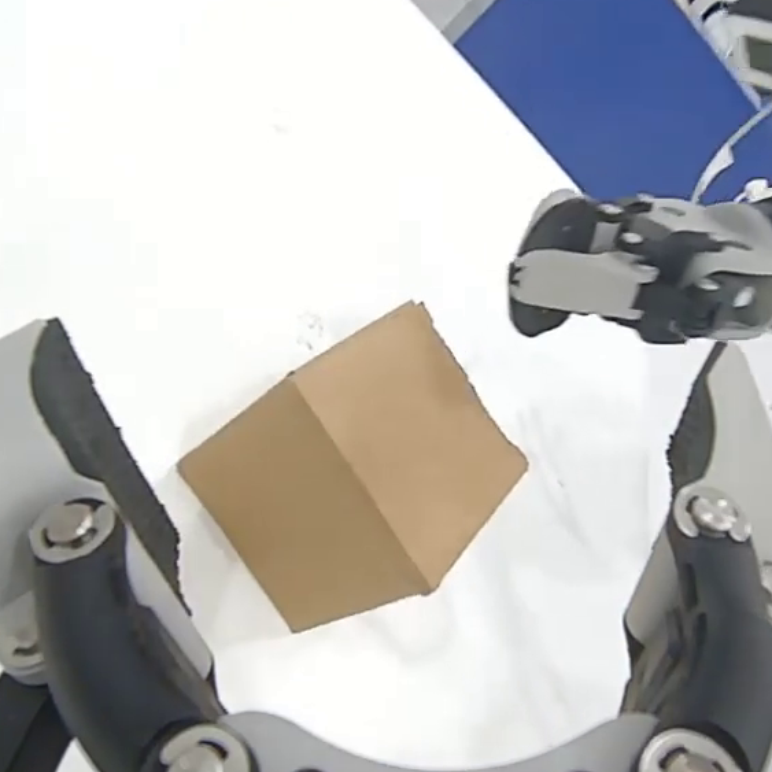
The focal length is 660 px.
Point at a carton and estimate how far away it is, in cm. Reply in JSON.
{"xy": [355, 481], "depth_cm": 20.5}
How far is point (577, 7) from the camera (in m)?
1.066
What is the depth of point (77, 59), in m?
0.302
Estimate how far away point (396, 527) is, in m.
0.206
